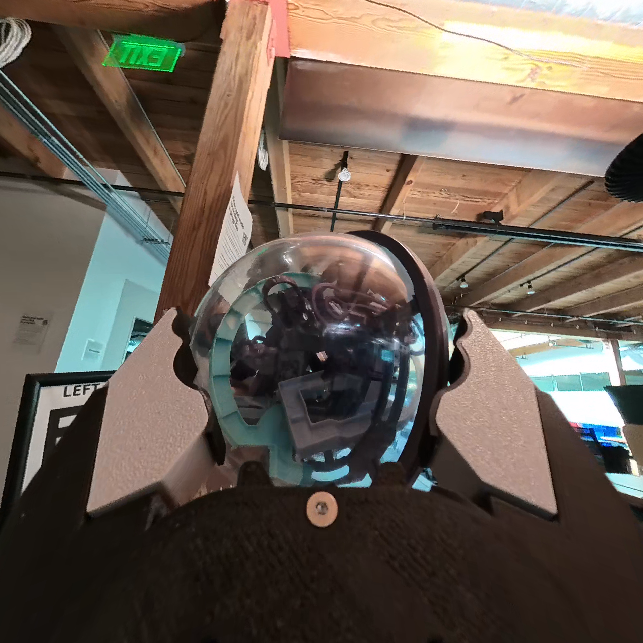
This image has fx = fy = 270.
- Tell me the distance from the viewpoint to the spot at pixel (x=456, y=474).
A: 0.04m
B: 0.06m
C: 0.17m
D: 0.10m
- B
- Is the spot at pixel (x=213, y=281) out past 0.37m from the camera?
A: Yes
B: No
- A
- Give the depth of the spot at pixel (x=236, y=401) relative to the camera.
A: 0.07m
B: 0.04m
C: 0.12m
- C
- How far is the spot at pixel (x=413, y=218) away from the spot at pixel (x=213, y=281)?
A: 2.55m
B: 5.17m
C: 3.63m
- A
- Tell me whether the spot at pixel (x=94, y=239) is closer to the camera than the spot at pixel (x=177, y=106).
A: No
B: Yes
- A
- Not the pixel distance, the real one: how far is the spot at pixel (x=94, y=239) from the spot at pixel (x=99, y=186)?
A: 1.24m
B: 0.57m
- B
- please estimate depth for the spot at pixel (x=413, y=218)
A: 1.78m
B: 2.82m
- B
